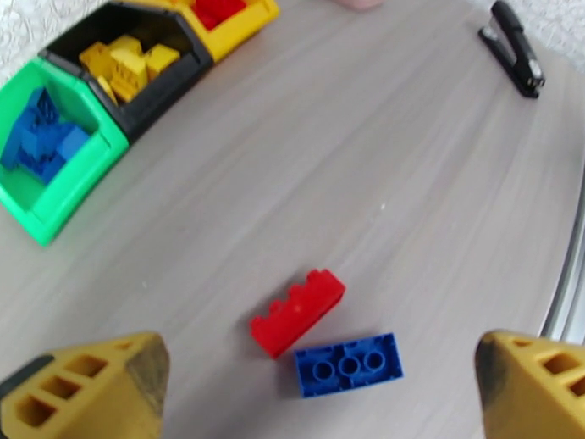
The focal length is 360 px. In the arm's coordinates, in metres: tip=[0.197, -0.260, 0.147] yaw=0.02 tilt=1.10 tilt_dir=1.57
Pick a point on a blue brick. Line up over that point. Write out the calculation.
Blue brick: at (348, 365)
Spot straight below the gripper: (306, 386)
Offset right in the picture ≈ 0.026 m
Offset up in the picture ≈ 0.013 m
Picture right, in the arm's axes = (cos(yaw), sin(yaw)) = (cos(0.02), sin(0.02)) = (1.000, 0.020)
Picture up, in the arm's axes = (-sin(yaw), cos(yaw)) = (-0.020, 1.000)
Move = offset right × picture right + offset up × picture up = 0.026 × (1.000, 0.020) + 0.013 × (-0.020, 1.000) = (0.026, 0.014) m
Goal = tip + move = (0.197, -0.260) + (0.026, 0.014) = (0.223, -0.246) m
Length of the move = √(0.026² + 0.014²) = 0.030 m
Lined up to begin with (within 0.02 m)? 0.030 ≥ 0.02, so no
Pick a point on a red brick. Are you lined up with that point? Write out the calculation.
Red brick: at (298, 312)
Spot straight below the gripper: (306, 386)
Offset right in the picture ≈ -0.005 m
Offset up in the picture ≈ 0.044 m
Picture right, in the arm's axes = (cos(yaw), sin(yaw)) = (cos(0.02), sin(0.02)) = (1.000, 0.020)
Picture up, in the arm's axes = (-sin(yaw), cos(yaw)) = (-0.020, 1.000)
Move = offset right × picture right + offset up × picture up = -0.005 × (1.000, 0.020) + 0.044 × (-0.020, 1.000) = (-0.006, 0.044) m
Goal = tip + move = (0.197, -0.260) + (-0.006, 0.044) = (0.191, -0.216) m
Length of the move = √((-0.006)² + 0.044²) = 0.044 m
Lined up (within 0.02 m)? 0.044 ≥ 0.02, so no
